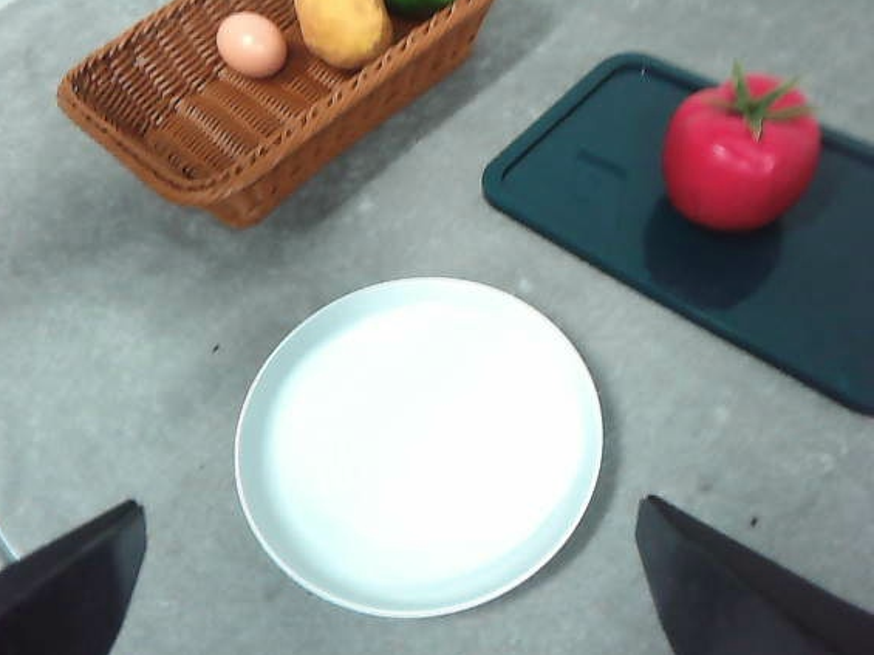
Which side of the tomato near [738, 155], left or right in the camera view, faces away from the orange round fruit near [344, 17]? Right
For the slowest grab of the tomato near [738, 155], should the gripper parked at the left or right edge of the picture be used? Left
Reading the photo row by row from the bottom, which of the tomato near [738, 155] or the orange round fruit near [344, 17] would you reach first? The tomato
